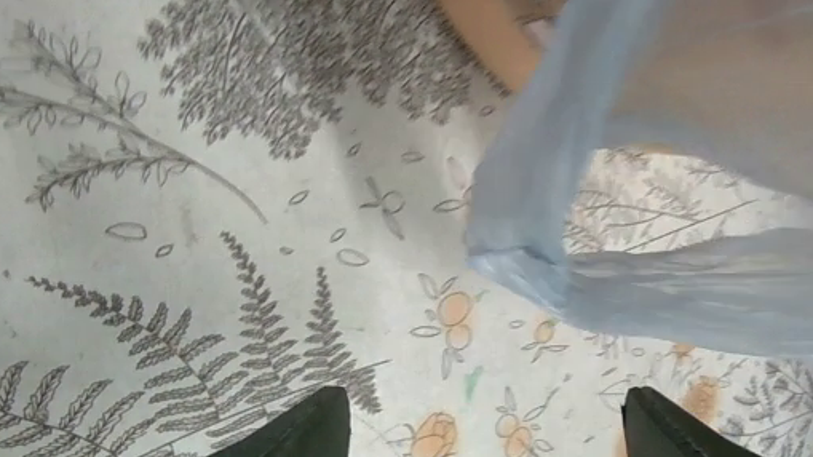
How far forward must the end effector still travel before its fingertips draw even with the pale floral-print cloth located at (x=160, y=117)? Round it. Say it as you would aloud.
Six centimetres
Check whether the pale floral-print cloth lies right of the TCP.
Nope
